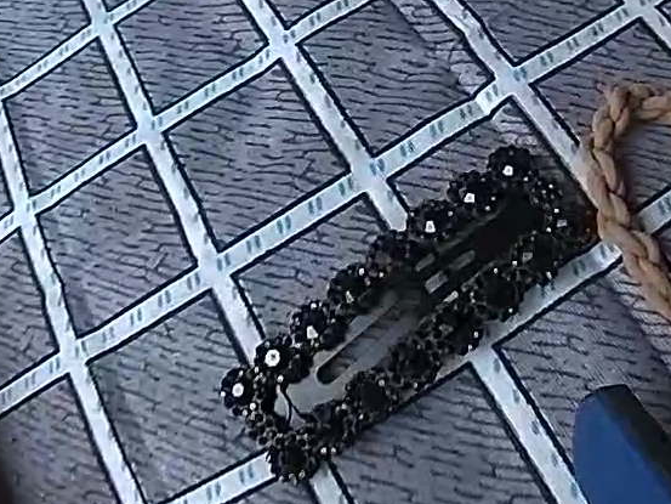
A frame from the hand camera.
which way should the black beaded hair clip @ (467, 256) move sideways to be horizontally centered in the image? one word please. Left.
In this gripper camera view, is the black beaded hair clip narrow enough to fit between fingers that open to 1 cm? No.
